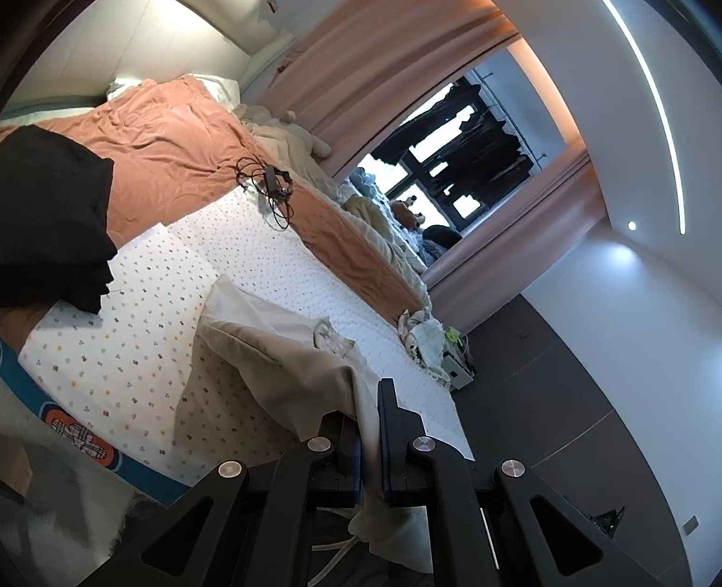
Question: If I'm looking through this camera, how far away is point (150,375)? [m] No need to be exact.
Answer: 0.3

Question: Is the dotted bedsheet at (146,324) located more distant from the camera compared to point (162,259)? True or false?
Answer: False.

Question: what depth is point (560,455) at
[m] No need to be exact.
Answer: 1.3

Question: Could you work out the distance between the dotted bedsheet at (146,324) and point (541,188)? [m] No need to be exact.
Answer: 2.4

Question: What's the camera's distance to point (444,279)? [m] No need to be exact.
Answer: 2.1

